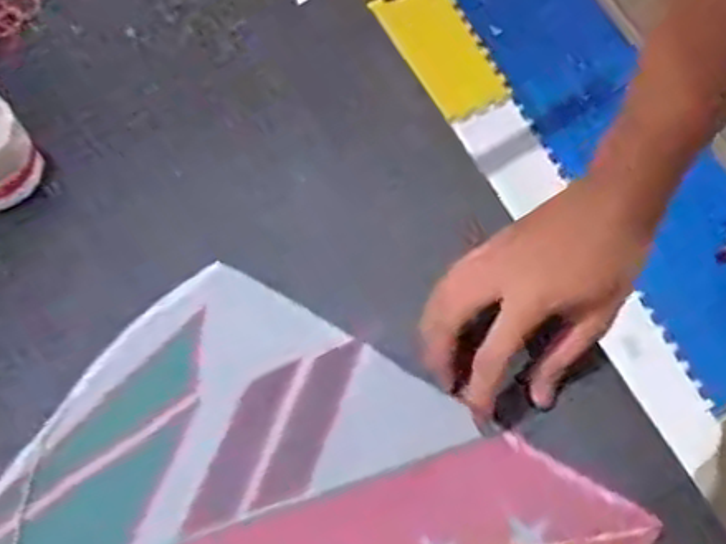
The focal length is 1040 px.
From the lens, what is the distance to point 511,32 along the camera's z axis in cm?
162.2

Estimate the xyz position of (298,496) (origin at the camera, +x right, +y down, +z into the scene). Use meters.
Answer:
(-0.038, 0.132, 0.613)

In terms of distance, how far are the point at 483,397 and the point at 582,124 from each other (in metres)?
1.100

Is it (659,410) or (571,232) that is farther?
(659,410)

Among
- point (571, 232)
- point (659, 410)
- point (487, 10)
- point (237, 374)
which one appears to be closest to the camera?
point (571, 232)

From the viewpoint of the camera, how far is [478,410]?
23.47 inches

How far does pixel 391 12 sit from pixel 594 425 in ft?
3.901

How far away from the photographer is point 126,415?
642 millimetres

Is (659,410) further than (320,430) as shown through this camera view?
Yes

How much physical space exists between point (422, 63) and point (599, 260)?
1.207 m

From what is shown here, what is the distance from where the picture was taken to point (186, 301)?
0.676 meters

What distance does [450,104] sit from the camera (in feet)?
5.758

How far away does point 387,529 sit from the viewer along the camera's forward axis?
0.596 m

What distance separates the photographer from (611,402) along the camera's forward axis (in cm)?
61.5

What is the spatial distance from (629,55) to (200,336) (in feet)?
3.672

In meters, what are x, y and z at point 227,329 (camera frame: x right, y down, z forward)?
(-0.086, 0.037, 0.666)

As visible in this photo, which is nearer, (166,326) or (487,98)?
(166,326)

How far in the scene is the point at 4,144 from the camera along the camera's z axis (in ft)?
2.236

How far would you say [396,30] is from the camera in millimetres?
1716

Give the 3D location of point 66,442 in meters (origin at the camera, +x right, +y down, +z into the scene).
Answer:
(-0.178, 0.103, 0.639)

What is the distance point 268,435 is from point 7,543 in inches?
6.42

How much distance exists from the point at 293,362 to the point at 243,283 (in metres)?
0.067

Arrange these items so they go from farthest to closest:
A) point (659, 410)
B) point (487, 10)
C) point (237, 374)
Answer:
point (487, 10), point (659, 410), point (237, 374)
